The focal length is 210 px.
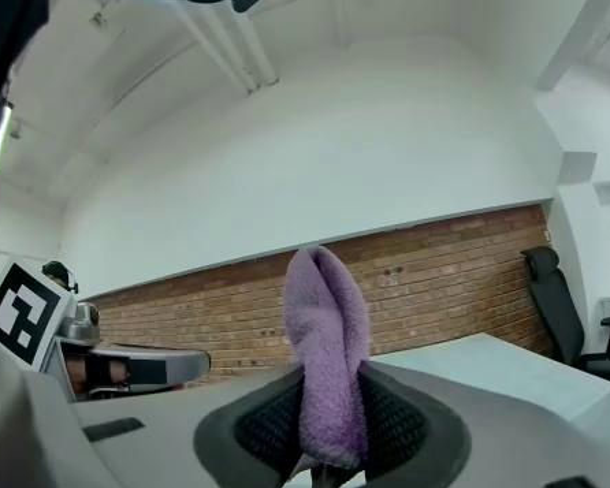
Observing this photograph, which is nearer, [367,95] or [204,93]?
[367,95]

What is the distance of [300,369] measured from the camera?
3.52 inches

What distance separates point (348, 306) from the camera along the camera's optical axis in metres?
0.104

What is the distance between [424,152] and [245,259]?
3.872 ft

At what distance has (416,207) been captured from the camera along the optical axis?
3.046ft

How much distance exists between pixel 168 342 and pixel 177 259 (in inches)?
26.33

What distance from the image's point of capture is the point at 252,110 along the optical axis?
55.31 inches

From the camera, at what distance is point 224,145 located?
1.396 metres

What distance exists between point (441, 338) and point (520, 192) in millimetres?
935

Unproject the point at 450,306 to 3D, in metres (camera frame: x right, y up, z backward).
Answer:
(0.758, -0.328, -0.886)

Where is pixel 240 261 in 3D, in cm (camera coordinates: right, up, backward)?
(-41.2, -10.9, -129.7)

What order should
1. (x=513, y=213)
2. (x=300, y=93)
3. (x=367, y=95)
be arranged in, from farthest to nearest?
(x=300, y=93), (x=367, y=95), (x=513, y=213)

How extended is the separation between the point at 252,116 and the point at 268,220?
845 millimetres

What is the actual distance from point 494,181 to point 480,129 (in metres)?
0.358

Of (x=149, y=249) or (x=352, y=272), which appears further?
(x=149, y=249)

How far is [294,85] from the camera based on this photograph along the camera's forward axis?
1.347 m

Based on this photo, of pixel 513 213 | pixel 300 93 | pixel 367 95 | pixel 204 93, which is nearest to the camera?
pixel 513 213

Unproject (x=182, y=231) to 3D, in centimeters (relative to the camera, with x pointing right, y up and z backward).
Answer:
(-83.5, 9.0, -134.2)

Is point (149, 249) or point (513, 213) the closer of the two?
point (513, 213)

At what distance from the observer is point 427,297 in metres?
0.939

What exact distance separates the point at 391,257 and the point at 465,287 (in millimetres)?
444

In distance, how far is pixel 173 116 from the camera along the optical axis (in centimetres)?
173.7

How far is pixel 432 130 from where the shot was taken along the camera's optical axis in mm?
974
